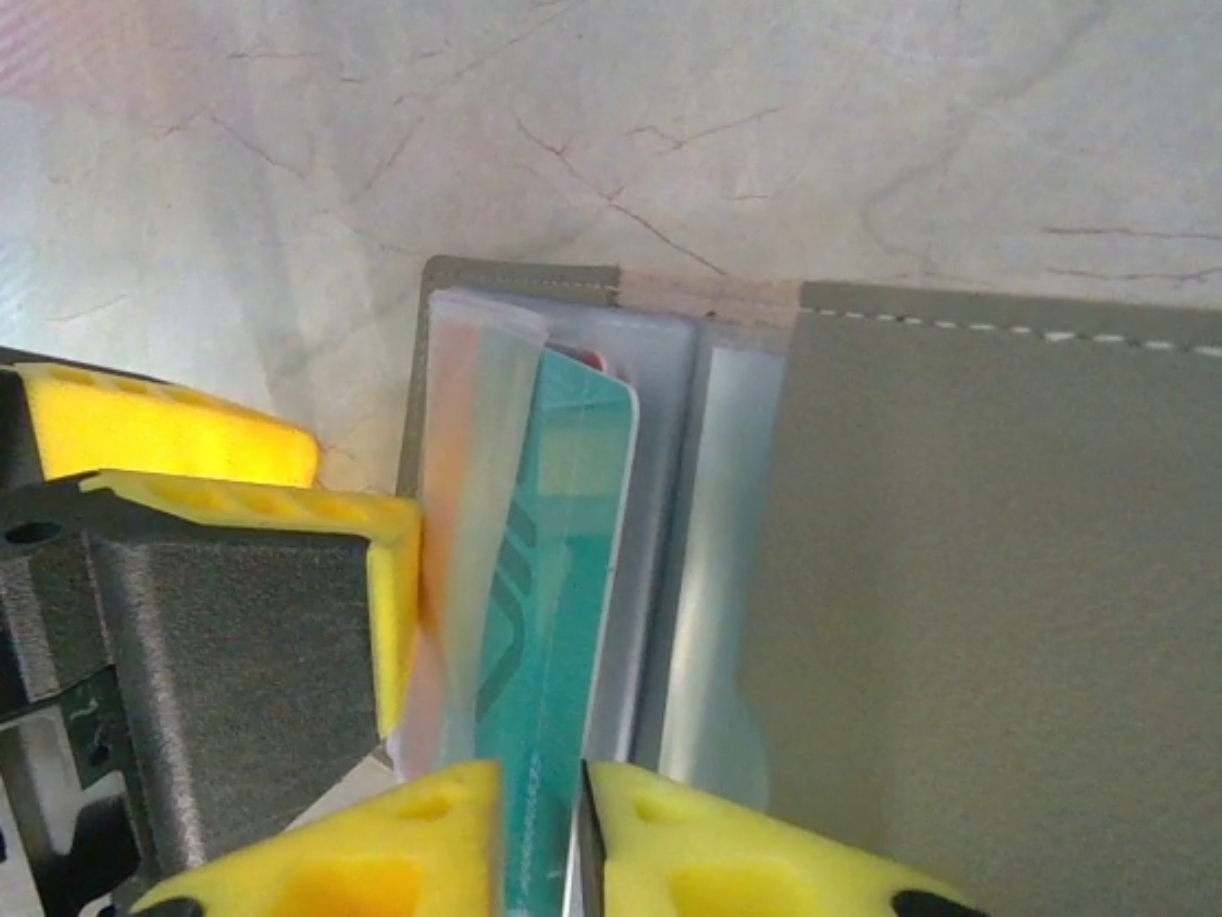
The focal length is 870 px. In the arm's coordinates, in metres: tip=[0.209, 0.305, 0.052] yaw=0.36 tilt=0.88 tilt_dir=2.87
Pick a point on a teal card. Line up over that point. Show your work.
Teal card: pixel (572, 568)
Spot straight below the gripper: (699, 746)
Error right in the image ≈ -0.009 m
Error up in the image ≈ 0.024 m
Image right, in the arm's axes = (cos(yaw), sin(yaw)) = (cos(0.36), sin(0.36)) = (0.936, 0.352)
Image up, in the arm's axes = (-sin(yaw), cos(yaw)) = (-0.352, 0.936)
Move = error right × image right + error up × image up = -0.009 × (0.936, 0.352) + 0.024 × (-0.352, 0.936) = (-0.017, 0.019) m
Target = tip + move = (0.209, 0.305) + (-0.017, 0.019) = (0.192, 0.324) m
Distance to move = √((-0.017)² + 0.019²) = 0.025 m
Lined up already (within 0.02 m)? 0.025 ≥ 0.02, so no
